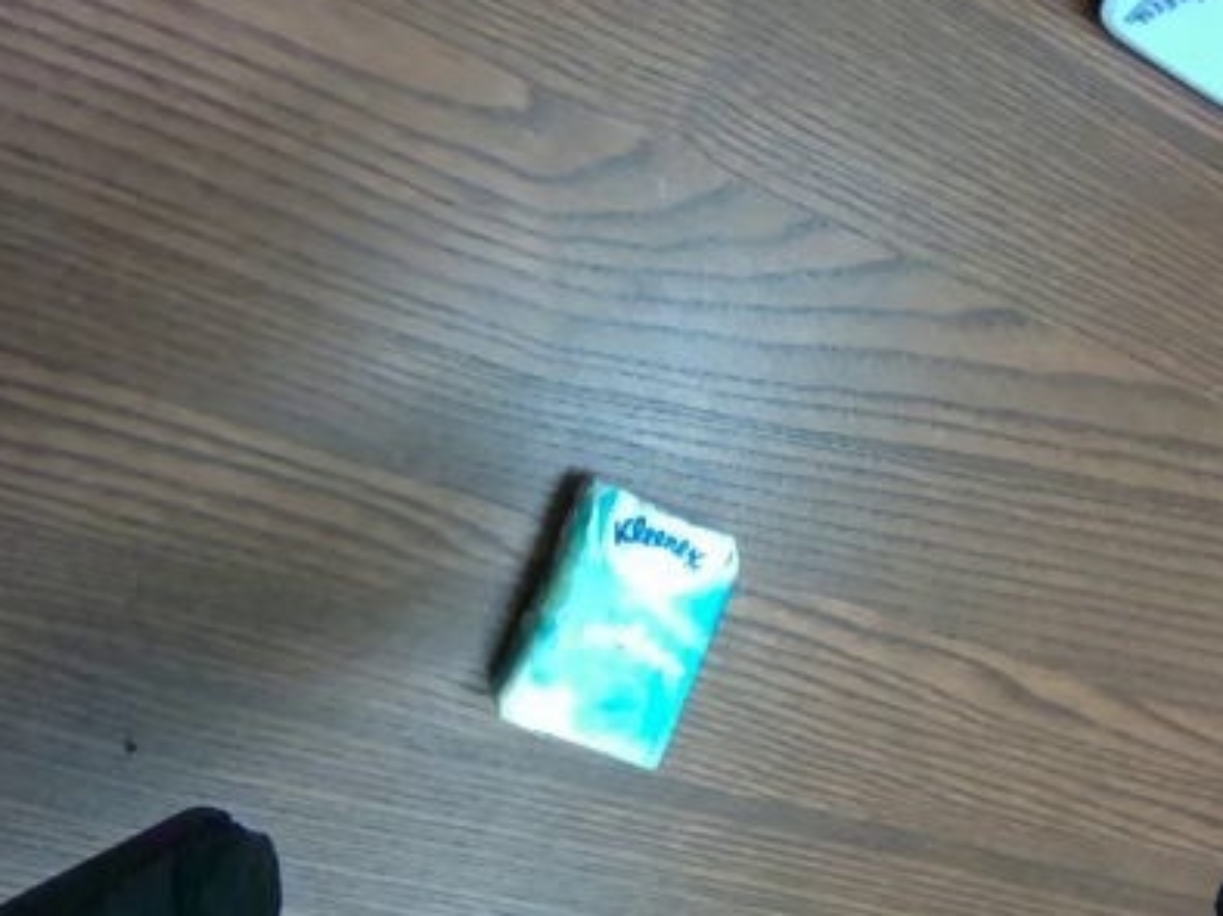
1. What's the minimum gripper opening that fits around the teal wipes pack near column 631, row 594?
53 millimeters
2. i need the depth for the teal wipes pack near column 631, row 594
296 millimeters
